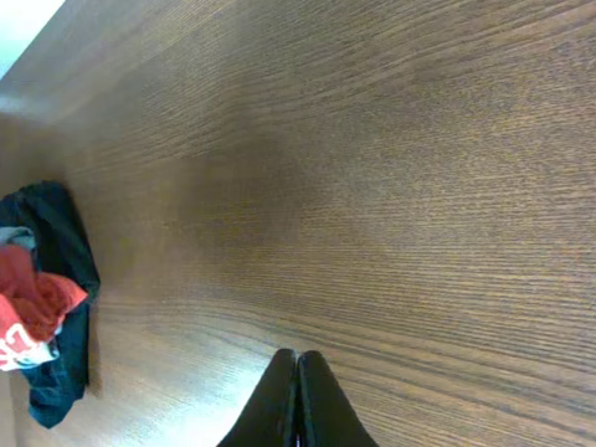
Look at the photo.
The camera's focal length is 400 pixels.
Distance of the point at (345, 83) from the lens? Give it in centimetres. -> 24.3
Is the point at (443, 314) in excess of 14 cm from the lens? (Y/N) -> Y
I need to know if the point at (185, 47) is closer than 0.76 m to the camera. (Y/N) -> Y
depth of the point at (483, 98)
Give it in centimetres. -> 19.1
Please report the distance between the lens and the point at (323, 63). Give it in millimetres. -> 253
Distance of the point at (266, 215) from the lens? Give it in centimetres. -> 29.5
